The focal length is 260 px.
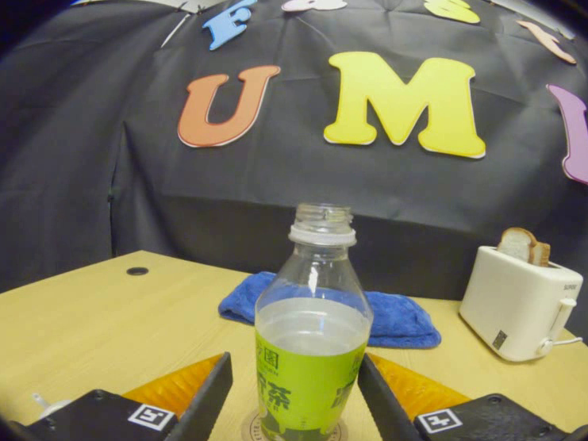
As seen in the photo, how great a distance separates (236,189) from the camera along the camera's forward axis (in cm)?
64.7

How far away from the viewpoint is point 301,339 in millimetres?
103

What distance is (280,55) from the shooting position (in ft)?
2.029

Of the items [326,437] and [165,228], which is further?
[165,228]

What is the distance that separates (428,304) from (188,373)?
1.634 feet

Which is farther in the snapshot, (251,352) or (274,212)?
(274,212)

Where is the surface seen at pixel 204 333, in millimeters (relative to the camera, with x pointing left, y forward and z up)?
(129, 311, -178)

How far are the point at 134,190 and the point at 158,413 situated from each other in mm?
952

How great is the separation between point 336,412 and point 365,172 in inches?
19.41

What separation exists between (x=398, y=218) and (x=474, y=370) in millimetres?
353

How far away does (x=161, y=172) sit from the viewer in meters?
0.772

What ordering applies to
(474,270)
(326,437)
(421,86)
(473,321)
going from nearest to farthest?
(326,437), (473,321), (474,270), (421,86)

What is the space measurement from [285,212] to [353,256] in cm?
19.0

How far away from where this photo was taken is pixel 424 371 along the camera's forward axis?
23.2 centimetres

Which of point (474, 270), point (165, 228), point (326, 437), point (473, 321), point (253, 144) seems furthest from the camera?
point (165, 228)

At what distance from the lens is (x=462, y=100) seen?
16.42 inches

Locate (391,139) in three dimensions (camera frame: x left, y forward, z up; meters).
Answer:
(-0.205, 0.494, 0.203)

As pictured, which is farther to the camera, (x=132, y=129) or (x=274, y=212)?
(x=132, y=129)

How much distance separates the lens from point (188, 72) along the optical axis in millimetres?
776

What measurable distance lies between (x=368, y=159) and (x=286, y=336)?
1.602 feet

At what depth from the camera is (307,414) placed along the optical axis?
0.102 m

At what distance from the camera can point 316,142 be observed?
1.853 feet

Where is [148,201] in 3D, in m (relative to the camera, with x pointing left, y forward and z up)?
(0.508, 0.792, 0.087)
